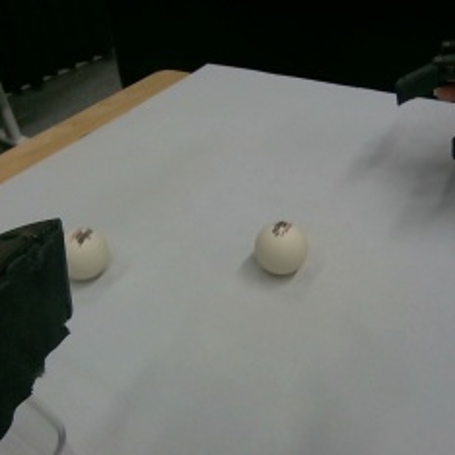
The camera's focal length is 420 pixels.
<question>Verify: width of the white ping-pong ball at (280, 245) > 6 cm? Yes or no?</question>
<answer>No</answer>
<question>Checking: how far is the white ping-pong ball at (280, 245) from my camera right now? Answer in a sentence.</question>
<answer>The depth of the white ping-pong ball at (280, 245) is 12.0 in.</answer>
